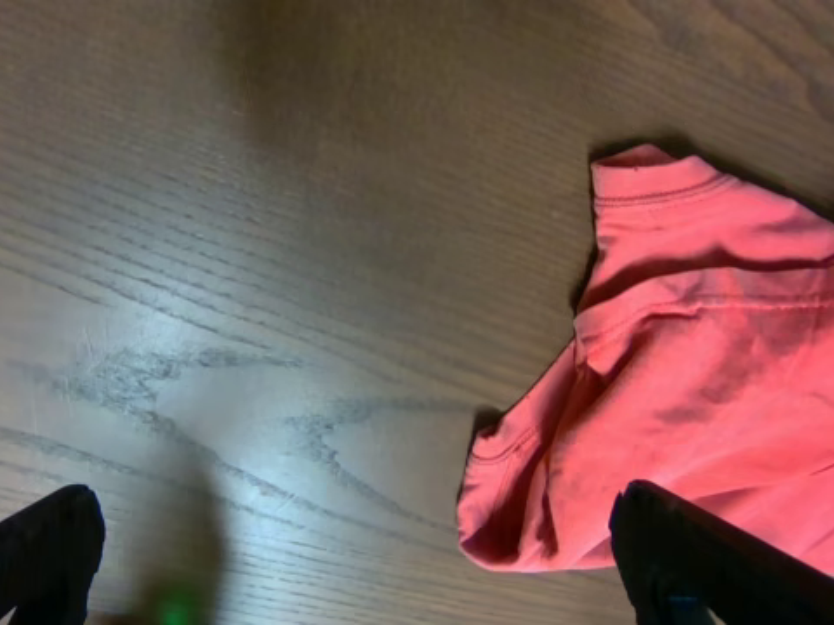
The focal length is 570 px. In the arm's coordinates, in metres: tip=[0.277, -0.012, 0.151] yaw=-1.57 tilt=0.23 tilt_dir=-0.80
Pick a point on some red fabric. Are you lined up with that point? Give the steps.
Red fabric: at (723, 391)
Going straight down, the gripper lands at: (294, 283)
Offset right in the picture ≈ 0.182 m
Offset up in the picture ≈ -0.042 m
Picture right, in the arm's axes = (cos(yaw), sin(yaw)) = (cos(-1.57), sin(-1.57)) = (0.001, -1.000)
Picture up, in the arm's axes = (-sin(yaw), cos(yaw)) = (1.000, 0.001)
Move = offset right * picture right + offset up * picture up = 0.182 * (0.001, -1.000) + (-0.042) * (1.000, 0.001) = (-0.042, -0.182) m
Goal = tip + move = (0.277, -0.012) + (-0.042, -0.182) = (0.235, -0.194) m
Length of the move = sqrt((-0.042)^2 + (-0.182)^2) = 0.187 m
Lined up (within 0.02 m)? 0.187 >= 0.02, so no
